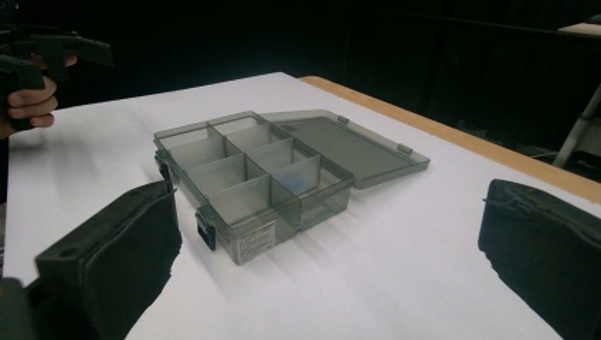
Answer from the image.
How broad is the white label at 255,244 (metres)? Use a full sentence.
The true width of the white label at 255,244 is 0.033 m.
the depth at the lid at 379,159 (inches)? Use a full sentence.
Looking through the camera, the lid at 379,159 is about 15.4 in away.
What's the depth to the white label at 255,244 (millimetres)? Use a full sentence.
The estimated depth of the white label at 255,244 from the camera is 248 mm.
